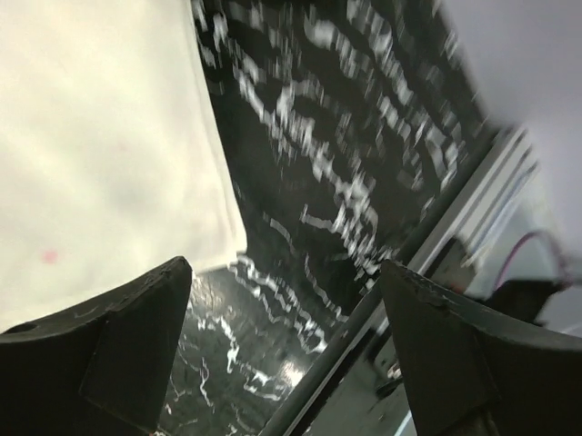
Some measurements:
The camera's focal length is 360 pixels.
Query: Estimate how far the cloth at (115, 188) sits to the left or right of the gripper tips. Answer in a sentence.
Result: The off-center distance of the cloth at (115, 188) from the gripper centerline is 12.1 cm left.
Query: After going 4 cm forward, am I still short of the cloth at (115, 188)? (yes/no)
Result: yes
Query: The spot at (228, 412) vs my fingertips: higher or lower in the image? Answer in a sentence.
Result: In the image, the spot at (228, 412) appears lower than the fingertips.
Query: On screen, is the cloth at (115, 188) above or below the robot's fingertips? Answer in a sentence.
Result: The cloth at (115, 188) appears above the robot's fingertips in the camera image.
